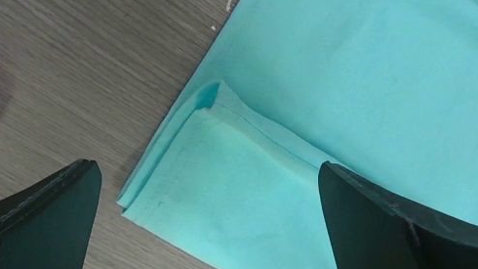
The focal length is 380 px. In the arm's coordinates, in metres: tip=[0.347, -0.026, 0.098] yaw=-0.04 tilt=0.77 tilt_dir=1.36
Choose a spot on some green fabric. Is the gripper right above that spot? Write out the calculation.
Green fabric: pixel (371, 49)
Spot straight below the gripper: (188, 140)
Offset right in the image ≈ 0.117 m
Offset up in the image ≈ 0.054 m
Image right, in the arm's axes = (cos(yaw), sin(yaw)) = (cos(-0.04), sin(-0.04)) = (0.999, -0.040)
Image up, in the arm's axes = (-sin(yaw), cos(yaw)) = (0.040, 0.999)
Move = offset right × image right + offset up × image up = 0.117 × (0.999, -0.040) + 0.054 × (0.040, 0.999) = (0.119, 0.049) m
Goal = tip + move = (0.347, -0.026) + (0.119, 0.049) = (0.466, 0.023) m
Distance to move = √(0.119² + 0.049²) = 0.129 m
Lined up (within 0.02 m)? 0.129 ≥ 0.02, so no
